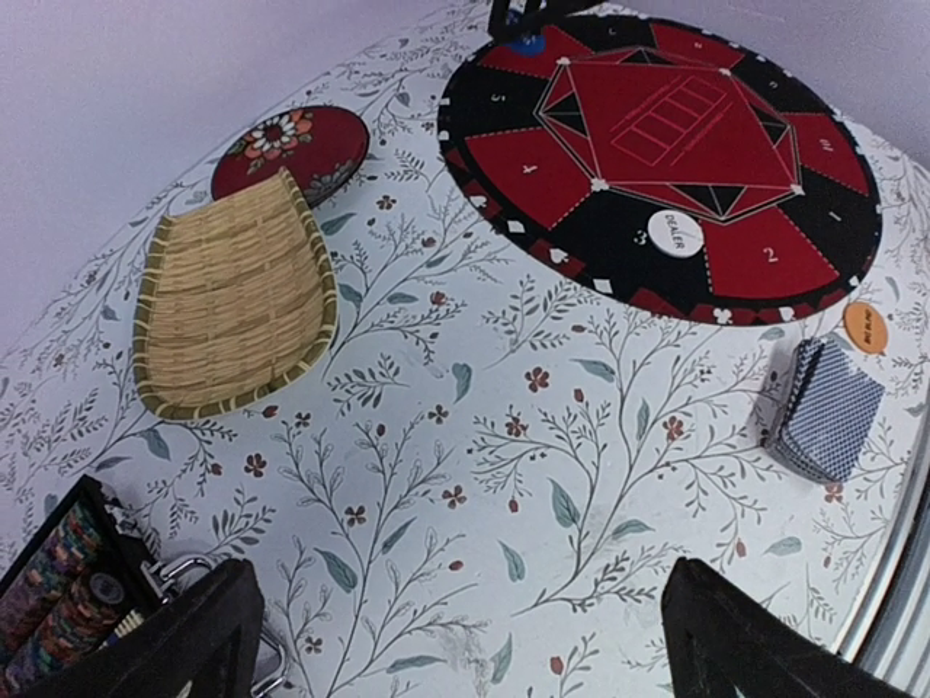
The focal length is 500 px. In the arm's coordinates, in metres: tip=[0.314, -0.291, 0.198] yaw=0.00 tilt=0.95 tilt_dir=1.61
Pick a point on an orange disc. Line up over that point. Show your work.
Orange disc: at (866, 327)
Going straight down, the gripper lands at: (483, 591)
Gap right in the image: about 0.322 m
Gap up in the image: about 0.161 m
Image right, in the arm's axes = (cos(yaw), sin(yaw)) = (cos(0.00), sin(0.00)) = (1.000, 0.000)
Image up, in the arm's axes = (-sin(yaw), cos(yaw)) = (0.000, 1.000)
Move = gap right * image right + gap up * image up = 0.322 * (1.000, 0.000) + 0.161 * (0.000, 1.000) = (0.322, 0.161) m
Goal = tip + move = (0.314, -0.291) + (0.322, 0.161) = (0.636, -0.130) m
Distance to move = sqrt(0.322^2 + 0.161^2) = 0.360 m
Lined up before moving (within 0.02 m)? 0.360 >= 0.02, so no
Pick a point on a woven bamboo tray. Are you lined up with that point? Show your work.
Woven bamboo tray: at (237, 294)
Going straight down, the gripper lands at: (483, 591)
Gap right in the image: about -0.189 m
Gap up in the image: about 0.207 m
Image right, in the arm's axes = (cos(yaw), sin(yaw)) = (cos(0.00), sin(0.00)) = (1.000, 0.000)
Image up, in the arm's axes = (-sin(yaw), cos(yaw)) = (0.000, 1.000)
Move = gap right * image right + gap up * image up = -0.189 * (1.000, 0.000) + 0.207 * (0.000, 1.000) = (-0.189, 0.207) m
Goal = tip + move = (0.314, -0.291) + (-0.189, 0.207) = (0.125, -0.084) m
Distance to move = sqrt((-0.189)^2 + 0.207^2) = 0.280 m
Lined up (within 0.02 m)? 0.280 >= 0.02, so no
